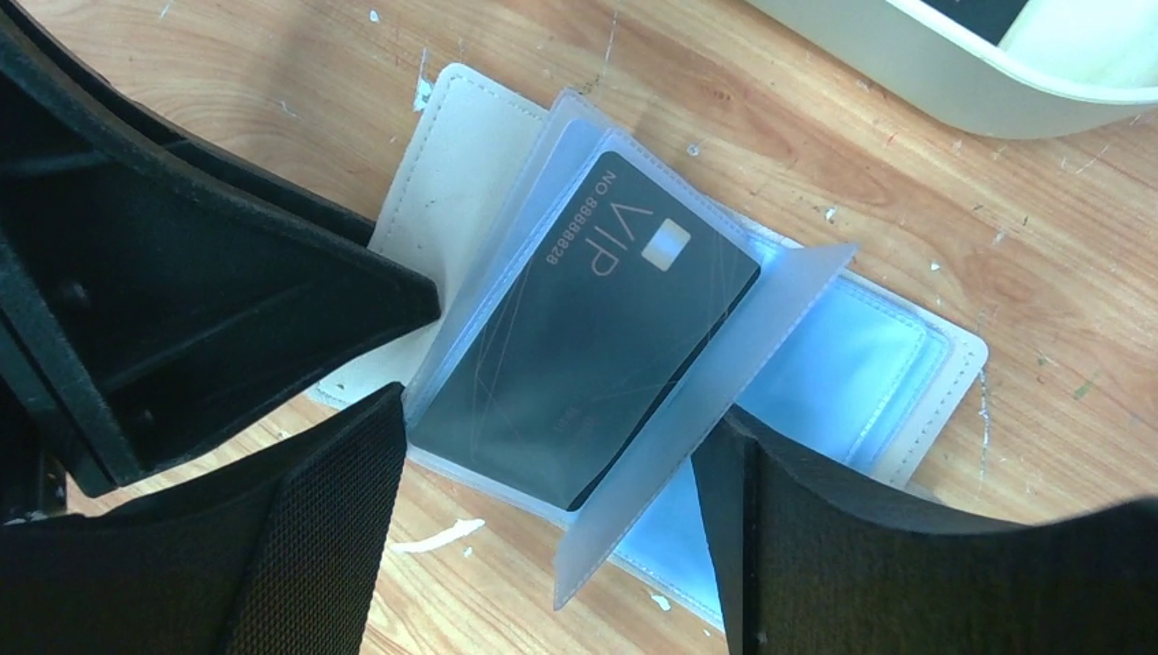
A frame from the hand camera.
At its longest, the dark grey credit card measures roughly 9 centimeters.
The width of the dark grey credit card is 5 centimeters.
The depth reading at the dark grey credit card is 15 centimeters.
